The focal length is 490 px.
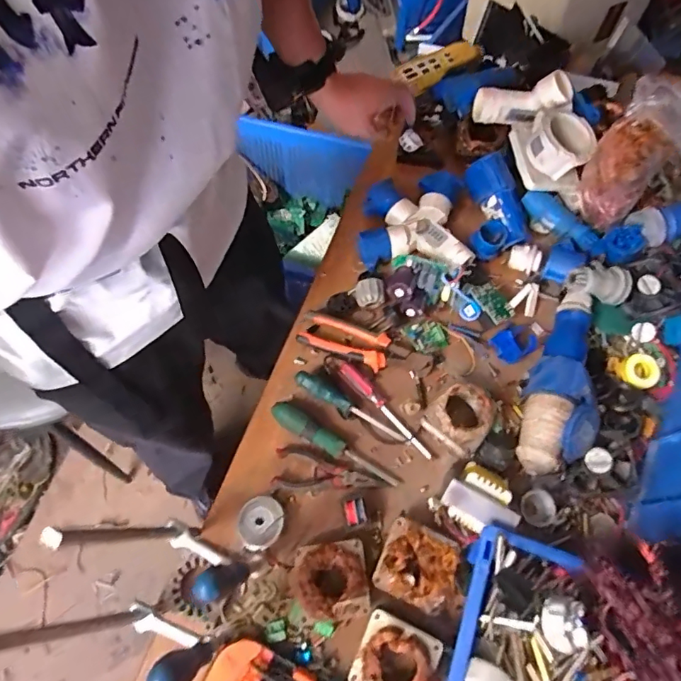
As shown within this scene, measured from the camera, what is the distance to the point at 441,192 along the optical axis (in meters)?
0.761

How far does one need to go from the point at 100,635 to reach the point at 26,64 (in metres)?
1.331

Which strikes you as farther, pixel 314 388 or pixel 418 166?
pixel 418 166

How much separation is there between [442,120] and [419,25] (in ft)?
3.477

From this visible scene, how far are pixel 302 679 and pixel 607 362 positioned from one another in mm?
558

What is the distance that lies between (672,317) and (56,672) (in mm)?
1462

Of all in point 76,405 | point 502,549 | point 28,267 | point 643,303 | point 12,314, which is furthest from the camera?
point 643,303

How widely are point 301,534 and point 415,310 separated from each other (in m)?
0.340

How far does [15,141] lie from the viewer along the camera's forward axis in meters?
0.243

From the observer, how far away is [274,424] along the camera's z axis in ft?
2.205

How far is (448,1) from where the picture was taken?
1.575 metres

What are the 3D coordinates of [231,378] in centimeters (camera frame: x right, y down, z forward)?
(-31.2, 10.8, 140.4)

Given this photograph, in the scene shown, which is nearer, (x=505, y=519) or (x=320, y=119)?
(x=505, y=519)

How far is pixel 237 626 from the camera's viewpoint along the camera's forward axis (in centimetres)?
57.7

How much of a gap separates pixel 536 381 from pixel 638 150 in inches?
13.84

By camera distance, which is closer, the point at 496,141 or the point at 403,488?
the point at 403,488

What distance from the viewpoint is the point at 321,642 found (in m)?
0.575

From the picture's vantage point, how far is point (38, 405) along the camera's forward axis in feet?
3.134

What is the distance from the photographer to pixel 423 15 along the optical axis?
1.669 metres

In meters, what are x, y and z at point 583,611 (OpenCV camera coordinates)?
(0.249, 0.278, 0.504)

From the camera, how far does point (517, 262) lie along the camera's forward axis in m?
0.751

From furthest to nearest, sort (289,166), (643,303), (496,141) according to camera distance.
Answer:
(289,166) → (496,141) → (643,303)

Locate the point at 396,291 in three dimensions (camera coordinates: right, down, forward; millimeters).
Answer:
(78, -68, 684)
